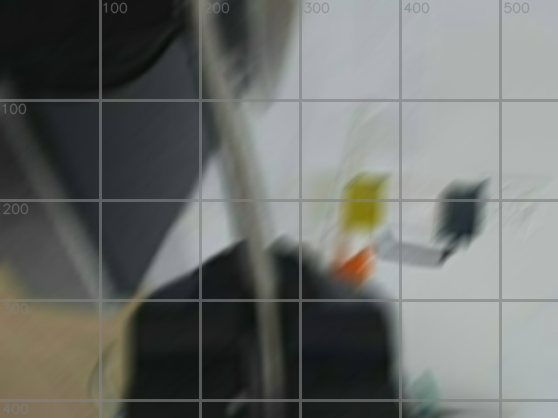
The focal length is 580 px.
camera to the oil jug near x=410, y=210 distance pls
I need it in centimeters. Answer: Roughly 89.1 cm.
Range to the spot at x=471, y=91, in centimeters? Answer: Roughly 80.1 cm.
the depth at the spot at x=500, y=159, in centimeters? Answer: Roughly 85.1 cm.
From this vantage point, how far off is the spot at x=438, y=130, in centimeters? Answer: Roughly 84.9 cm.
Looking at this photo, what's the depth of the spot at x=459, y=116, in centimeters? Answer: Roughly 83.3 cm.
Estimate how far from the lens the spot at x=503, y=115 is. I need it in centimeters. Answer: Roughly 80.6 cm.
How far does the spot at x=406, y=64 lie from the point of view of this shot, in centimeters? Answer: Roughly 76.8 cm.
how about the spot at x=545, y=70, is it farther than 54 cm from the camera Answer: Yes.
